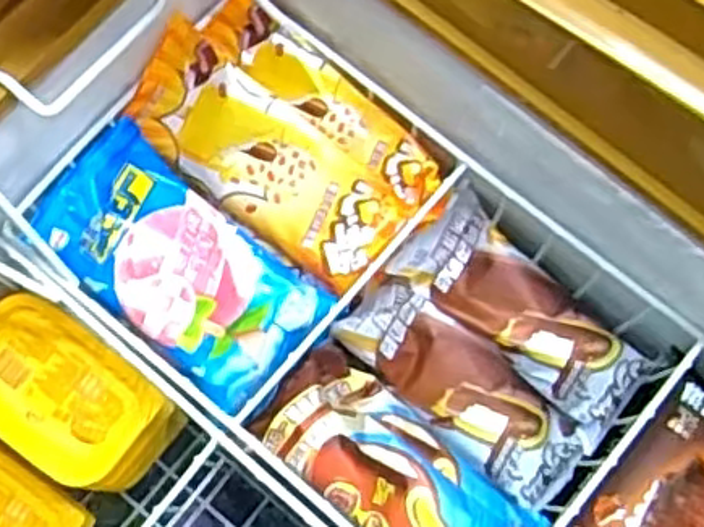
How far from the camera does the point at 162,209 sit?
54.8 centimetres

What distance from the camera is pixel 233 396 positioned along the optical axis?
0.54 m

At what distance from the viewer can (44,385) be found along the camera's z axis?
0.58m

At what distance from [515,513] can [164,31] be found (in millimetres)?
361

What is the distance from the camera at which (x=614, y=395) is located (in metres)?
0.58

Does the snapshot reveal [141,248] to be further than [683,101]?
Yes

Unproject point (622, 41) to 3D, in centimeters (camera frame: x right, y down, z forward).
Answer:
(11.7, -9.7, 40.5)

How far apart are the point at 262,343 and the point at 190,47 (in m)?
0.18

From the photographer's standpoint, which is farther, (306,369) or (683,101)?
(306,369)

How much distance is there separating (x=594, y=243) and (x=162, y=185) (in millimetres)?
255

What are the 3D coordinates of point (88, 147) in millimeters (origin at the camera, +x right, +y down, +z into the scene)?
(-160, -70, 555)

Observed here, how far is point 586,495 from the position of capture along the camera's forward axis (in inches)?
20.40

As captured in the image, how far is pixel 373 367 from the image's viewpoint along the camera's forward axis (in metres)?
0.60

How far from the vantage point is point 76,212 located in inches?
21.92

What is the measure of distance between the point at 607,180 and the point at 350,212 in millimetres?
159

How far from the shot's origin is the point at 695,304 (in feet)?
1.67

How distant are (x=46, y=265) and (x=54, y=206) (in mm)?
46

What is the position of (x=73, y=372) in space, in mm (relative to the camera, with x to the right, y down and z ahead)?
(-177, 69, 580)

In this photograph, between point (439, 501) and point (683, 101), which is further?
point (439, 501)

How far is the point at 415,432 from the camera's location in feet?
1.92

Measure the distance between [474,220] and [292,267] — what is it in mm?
127
